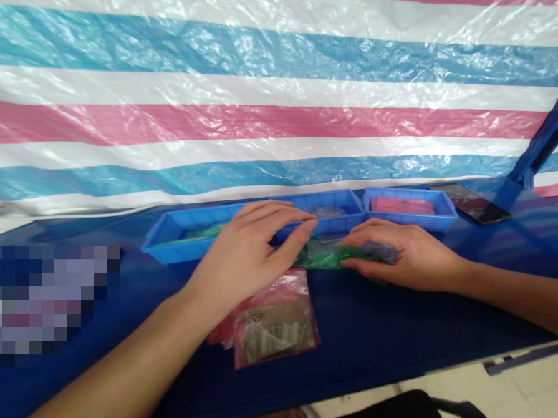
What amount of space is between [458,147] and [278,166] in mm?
404

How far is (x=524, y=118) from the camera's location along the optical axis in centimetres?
33.9

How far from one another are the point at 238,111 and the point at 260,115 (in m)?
0.035

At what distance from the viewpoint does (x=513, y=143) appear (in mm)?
382

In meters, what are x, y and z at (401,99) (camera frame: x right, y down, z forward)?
(0.226, -0.280, 0.388)

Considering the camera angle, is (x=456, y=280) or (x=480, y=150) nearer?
(x=456, y=280)

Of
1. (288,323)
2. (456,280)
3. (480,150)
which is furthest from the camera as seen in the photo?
(480,150)

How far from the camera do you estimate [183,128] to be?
45.8 cm

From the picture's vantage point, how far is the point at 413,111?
39.8 cm

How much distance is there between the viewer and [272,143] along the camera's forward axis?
464mm

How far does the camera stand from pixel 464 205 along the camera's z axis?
539mm

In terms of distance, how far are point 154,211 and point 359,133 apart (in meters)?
0.456

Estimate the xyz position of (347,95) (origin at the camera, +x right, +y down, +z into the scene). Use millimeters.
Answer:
(117, -272, 394)

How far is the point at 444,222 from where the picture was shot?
1.017 ft

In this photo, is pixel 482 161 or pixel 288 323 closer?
pixel 288 323

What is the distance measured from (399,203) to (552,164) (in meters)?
0.492

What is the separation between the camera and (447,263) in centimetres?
20.1

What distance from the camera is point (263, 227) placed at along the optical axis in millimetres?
253

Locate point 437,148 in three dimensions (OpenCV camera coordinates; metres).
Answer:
(0.344, -0.182, 0.438)

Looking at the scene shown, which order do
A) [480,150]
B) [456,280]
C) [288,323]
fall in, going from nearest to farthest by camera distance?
[456,280], [288,323], [480,150]

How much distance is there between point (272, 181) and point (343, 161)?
16.2 cm

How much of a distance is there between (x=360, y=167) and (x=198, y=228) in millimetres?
347

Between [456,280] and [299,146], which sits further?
[299,146]
